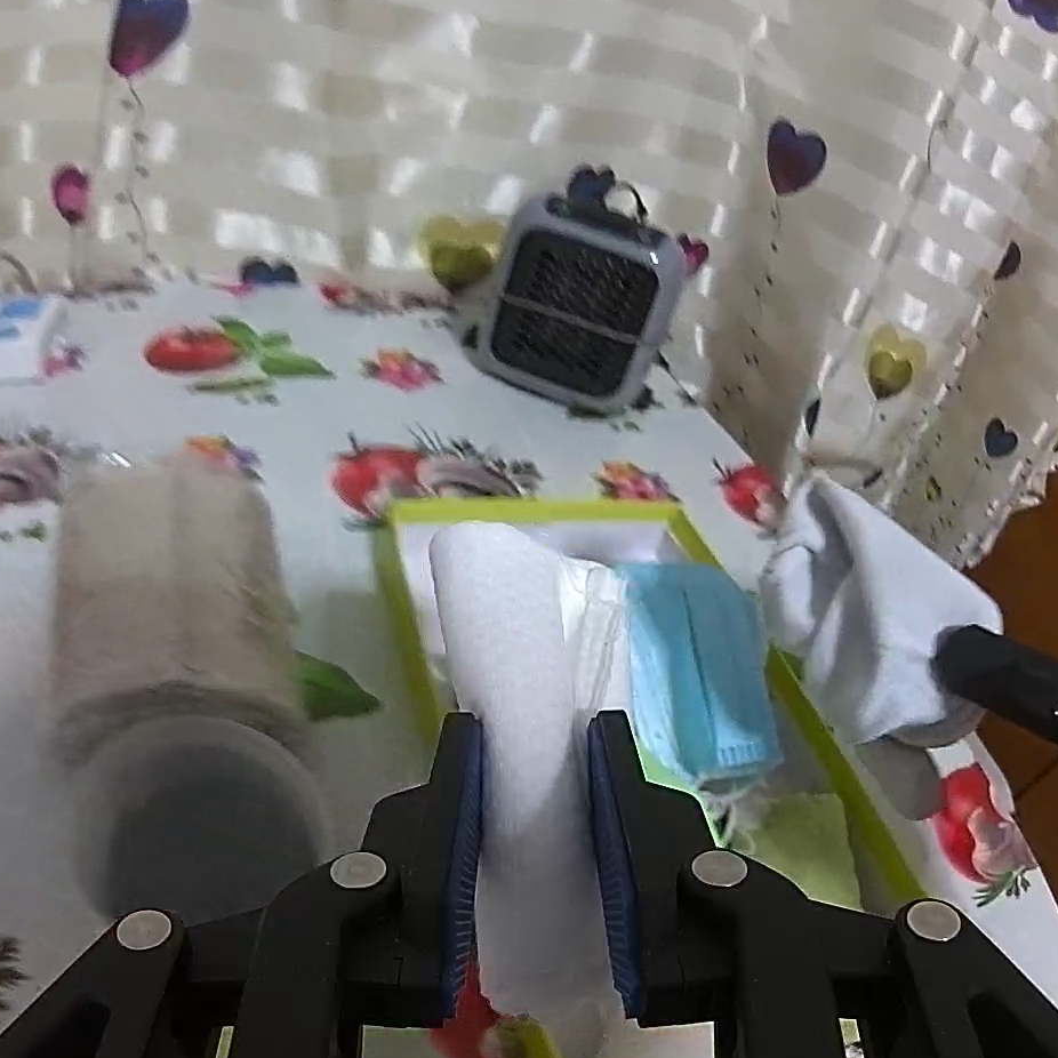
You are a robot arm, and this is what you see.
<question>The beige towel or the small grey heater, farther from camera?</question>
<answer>small grey heater</answer>
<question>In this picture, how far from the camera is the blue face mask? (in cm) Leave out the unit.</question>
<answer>22.7</answer>
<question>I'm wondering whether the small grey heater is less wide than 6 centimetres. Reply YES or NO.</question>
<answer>NO.</answer>
